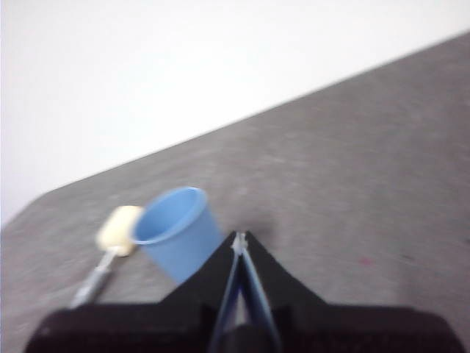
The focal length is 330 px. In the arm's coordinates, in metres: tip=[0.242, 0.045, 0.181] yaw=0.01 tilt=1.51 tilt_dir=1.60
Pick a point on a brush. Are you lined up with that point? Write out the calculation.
Brush: pixel (111, 246)
Spot straight below the gripper: below the image
Gap right in the image ≈ -0.244 m
Gap up in the image ≈ 0.276 m
Image right, in the arm's axes = (cos(yaw), sin(yaw)) = (cos(0.01), sin(0.01)) = (1.000, 0.010)
Image up, in the arm's axes = (-sin(yaw), cos(yaw)) = (-0.010, 1.000)
Move = gap right × image right + gap up × image up = -0.244 × (1.000, 0.010) + 0.276 × (-0.010, 1.000) = (-0.247, 0.274) m
New position = tip + move = (0.242, 0.045) + (-0.247, 0.274) = (-0.005, 0.319) m
Distance to move = √((-0.247)² + 0.274²) = 0.369 m
Lined up (within 0.02 m)? 0.369 ≥ 0.02, so no
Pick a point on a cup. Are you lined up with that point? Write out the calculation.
Cup: pixel (177, 230)
Spot straight below the gripper: below the image
Gap right in the image ≈ -0.084 m
Gap up in the image ≈ 0.138 m
Image right, in the arm's axes = (cos(yaw), sin(yaw)) = (cos(0.01), sin(0.01)) = (1.000, 0.010)
Image up, in the arm's axes = (-sin(yaw), cos(yaw)) = (-0.010, 1.000)
Move = gap right × image right + gap up × image up = -0.084 × (1.000, 0.010) + 0.138 × (-0.010, 1.000) = (-0.085, 0.137) m
New position = tip + move = (0.242, 0.045) + (-0.085, 0.137) = (0.157, 0.182) m
Distance to move = √((-0.085)² + 0.137²) = 0.161 m
Lined up (within 0.02 m)? 0.161 ≥ 0.02, so no
